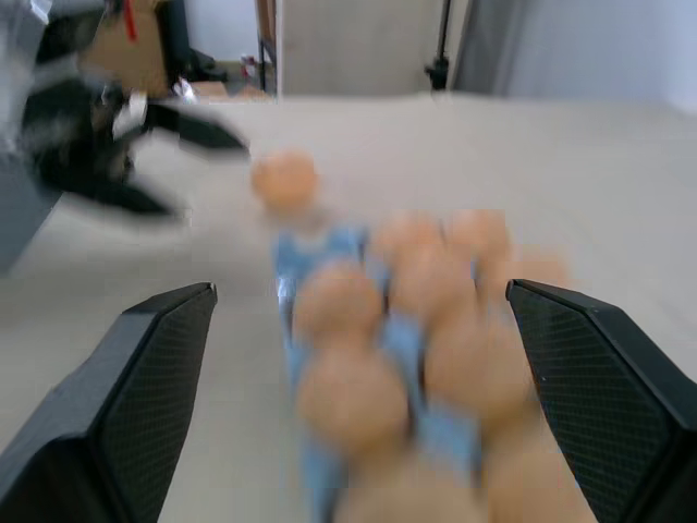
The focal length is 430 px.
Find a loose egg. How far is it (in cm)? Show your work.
Pixel: (285, 180)
Edge pixels: (255, 193), (318, 177)
Span in the image = sqrt((318 - 255)^2 + (193 - 177)^2) = 65 px
Real span ≈ 5.0 cm
Depth = focal length * real span / span in the image = 430 * 5.0 / 65 = 33.1 cm
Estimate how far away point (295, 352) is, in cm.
18.4
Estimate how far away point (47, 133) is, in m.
0.221
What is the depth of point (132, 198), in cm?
23.1
